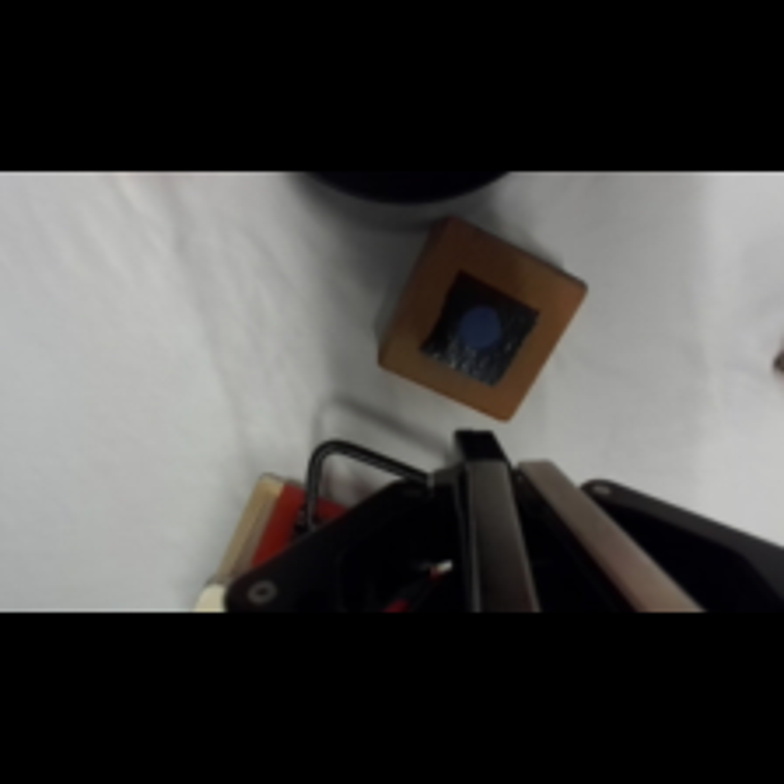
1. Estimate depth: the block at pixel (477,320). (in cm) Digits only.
23.5
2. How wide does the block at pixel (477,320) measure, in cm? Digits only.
9.0
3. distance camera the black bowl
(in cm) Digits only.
20.1
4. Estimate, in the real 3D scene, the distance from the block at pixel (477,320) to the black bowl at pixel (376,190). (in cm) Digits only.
8.5
